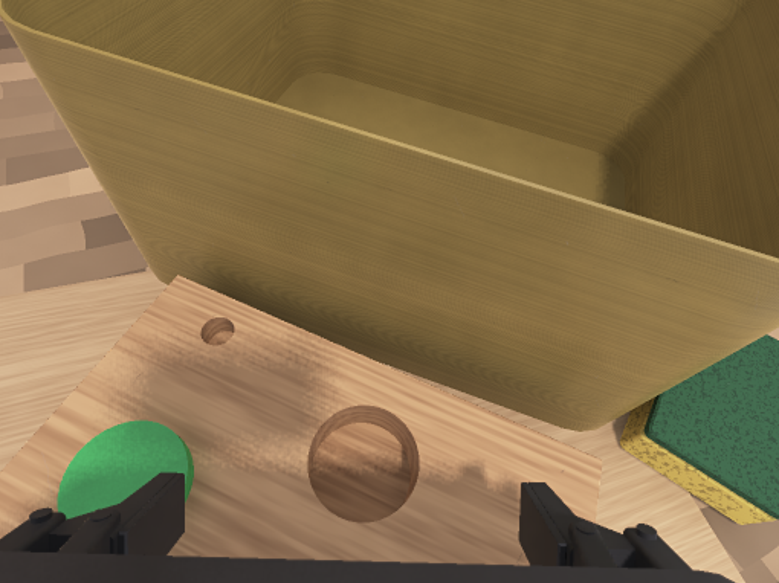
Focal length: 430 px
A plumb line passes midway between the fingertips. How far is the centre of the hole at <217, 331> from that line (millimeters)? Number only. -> 102
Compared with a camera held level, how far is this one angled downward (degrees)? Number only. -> 56
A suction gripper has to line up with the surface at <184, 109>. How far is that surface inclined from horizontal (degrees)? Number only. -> 90
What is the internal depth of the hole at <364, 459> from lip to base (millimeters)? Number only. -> 26
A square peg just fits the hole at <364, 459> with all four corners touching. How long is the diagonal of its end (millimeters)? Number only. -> 46
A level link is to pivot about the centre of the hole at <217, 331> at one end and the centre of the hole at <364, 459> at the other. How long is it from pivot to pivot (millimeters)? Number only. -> 90
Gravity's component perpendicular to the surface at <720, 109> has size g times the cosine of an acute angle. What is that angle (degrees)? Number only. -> 90
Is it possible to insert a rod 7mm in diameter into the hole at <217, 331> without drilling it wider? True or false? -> true
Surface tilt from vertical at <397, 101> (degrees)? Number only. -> 89
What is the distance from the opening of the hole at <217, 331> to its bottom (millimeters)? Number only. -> 14
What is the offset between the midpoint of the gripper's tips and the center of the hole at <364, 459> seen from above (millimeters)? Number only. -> 22
